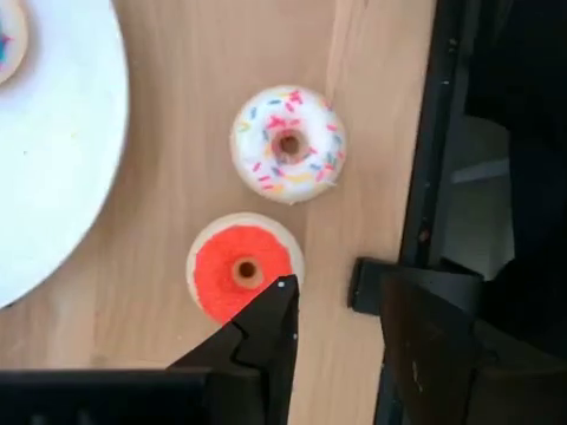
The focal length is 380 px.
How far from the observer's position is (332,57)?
17.9cm

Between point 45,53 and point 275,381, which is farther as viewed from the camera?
point 45,53

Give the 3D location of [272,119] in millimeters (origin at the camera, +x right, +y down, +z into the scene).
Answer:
(-5, -40, 164)

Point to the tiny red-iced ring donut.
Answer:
[241,268]

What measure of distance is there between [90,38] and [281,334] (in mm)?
153

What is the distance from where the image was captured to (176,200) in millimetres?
182

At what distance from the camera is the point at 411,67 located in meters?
0.18

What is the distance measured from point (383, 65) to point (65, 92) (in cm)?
14.1

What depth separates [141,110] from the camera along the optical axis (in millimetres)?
180

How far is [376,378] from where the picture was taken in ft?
0.62

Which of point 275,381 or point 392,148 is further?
point 392,148

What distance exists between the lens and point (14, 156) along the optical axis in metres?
0.17

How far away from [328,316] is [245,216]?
0.07m

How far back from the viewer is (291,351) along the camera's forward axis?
0.09m

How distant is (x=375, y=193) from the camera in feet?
0.60

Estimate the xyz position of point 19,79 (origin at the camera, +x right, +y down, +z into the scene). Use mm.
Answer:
(-112, -57, 167)

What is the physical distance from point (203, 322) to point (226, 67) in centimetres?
12.1
